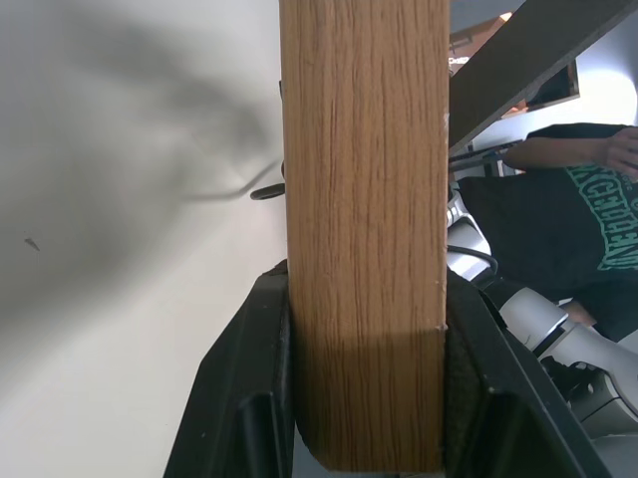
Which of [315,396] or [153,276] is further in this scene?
[153,276]

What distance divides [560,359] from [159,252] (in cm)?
27.8

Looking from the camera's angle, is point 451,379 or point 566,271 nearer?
point 451,379

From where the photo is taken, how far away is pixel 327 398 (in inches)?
2.81

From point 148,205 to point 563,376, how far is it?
290 millimetres

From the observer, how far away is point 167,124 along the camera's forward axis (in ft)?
0.704

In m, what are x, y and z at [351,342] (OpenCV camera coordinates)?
(0.006, 0.018, 0.069)

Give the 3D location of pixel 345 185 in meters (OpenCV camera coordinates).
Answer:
(0.004, -0.010, 0.068)

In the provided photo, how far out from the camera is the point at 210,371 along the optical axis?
6.2cm

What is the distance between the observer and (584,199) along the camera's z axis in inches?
35.32

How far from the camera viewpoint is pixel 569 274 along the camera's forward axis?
88.5cm

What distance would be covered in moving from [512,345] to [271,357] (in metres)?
0.039

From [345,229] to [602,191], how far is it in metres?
1.054

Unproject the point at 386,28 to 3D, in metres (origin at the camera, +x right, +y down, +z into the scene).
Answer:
(0.011, -0.036, 0.065)

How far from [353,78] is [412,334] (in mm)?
45

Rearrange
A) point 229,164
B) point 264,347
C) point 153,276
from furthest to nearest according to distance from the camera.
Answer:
1. point 229,164
2. point 153,276
3. point 264,347

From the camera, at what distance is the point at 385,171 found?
0.068 metres

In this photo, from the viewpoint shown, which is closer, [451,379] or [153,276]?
[451,379]

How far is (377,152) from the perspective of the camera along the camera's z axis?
6.8 cm

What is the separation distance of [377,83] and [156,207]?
156mm

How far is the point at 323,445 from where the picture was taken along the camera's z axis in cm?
7.3

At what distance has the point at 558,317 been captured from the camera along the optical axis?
29.9 centimetres

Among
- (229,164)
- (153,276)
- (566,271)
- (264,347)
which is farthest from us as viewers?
(566,271)
